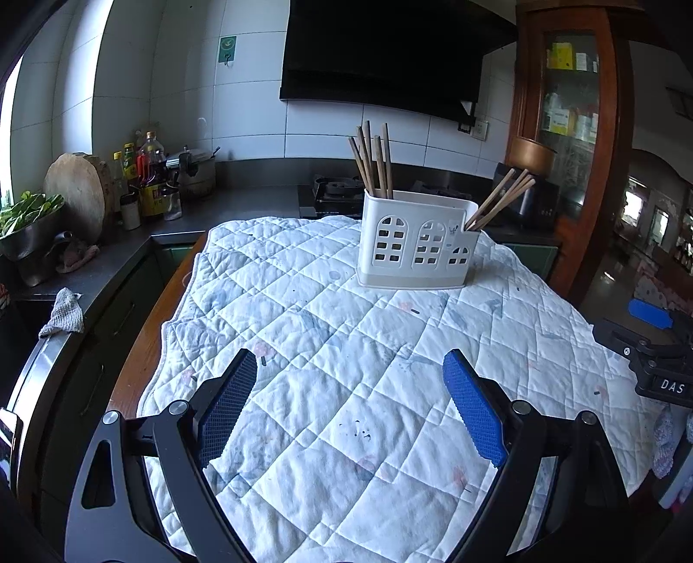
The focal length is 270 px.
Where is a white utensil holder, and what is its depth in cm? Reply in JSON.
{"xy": [417, 243], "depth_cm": 38.7}
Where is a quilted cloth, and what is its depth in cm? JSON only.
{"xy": [350, 456], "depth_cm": 19.4}
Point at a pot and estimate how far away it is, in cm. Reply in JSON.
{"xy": [530, 155], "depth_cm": 83.9}
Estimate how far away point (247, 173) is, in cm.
102.6
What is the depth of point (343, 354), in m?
0.298
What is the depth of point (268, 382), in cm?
25.5
